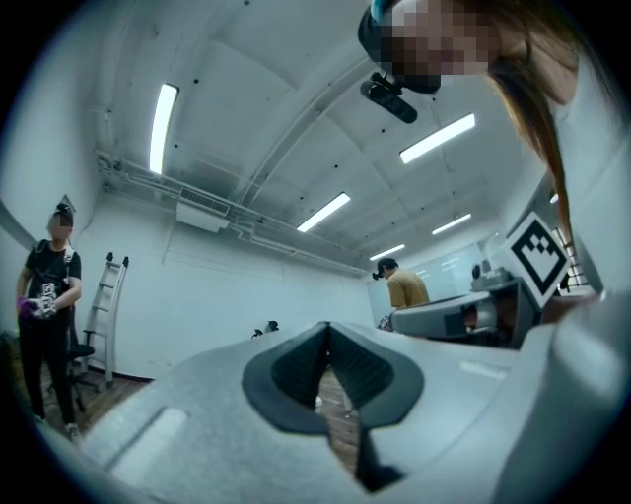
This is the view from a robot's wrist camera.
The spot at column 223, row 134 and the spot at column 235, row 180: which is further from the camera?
The spot at column 235, row 180.
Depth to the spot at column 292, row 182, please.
About 2.57 m.
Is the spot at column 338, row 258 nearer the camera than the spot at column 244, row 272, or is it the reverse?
The spot at column 244, row 272.
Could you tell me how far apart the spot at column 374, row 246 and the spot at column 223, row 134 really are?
About 5.32 m.
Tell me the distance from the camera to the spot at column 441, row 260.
About 4.00 m.
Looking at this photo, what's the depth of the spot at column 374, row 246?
About 5.39 m.
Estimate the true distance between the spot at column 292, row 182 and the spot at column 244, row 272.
About 1.97 m.
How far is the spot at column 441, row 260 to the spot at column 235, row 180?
About 5.82 m.
